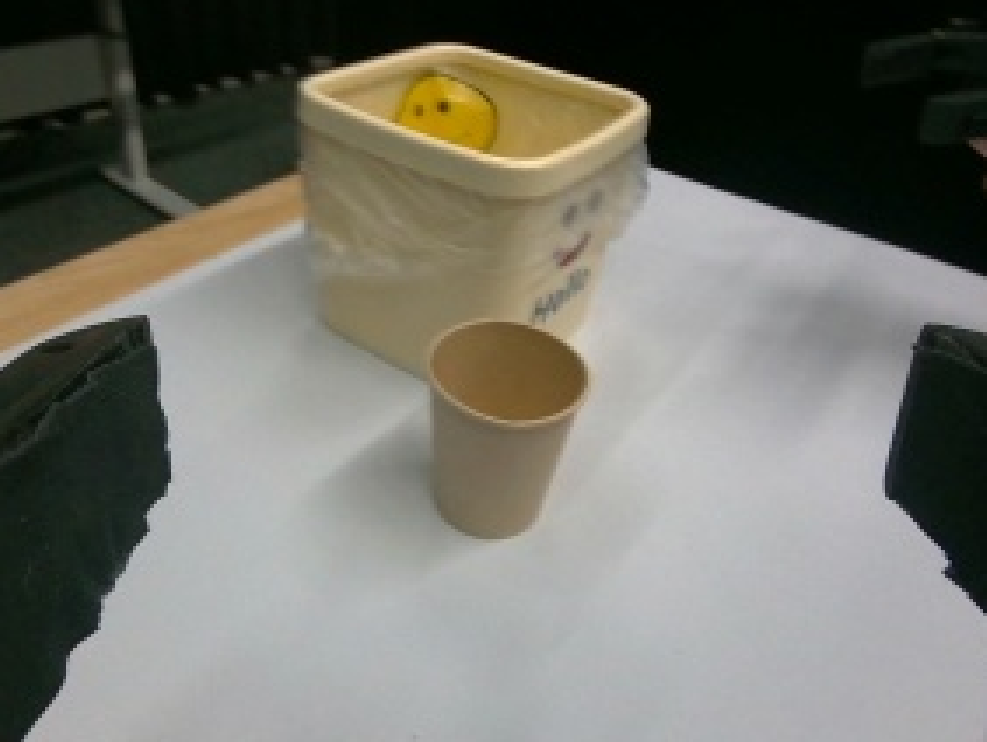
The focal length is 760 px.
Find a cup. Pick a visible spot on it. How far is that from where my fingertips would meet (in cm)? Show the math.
Where the fingertips would meet: pixel (520, 373), depth ≈ 11.4 cm
Cup: pixel (505, 425), depth ≈ 30.4 cm
Ahead = object depth - fingertip depth = 30.4 - 11.4 = 19.0 cm
Right of the fingertips ≈ 1.0 cm
Down from the fingertips ≈ 3.3 cm
Distance = √(ahead² + right² + down²) = √(19.0² + 1.0² + 3.3²) = 19.3 cm
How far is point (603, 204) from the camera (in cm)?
43.4
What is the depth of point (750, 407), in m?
0.455
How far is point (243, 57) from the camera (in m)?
2.583
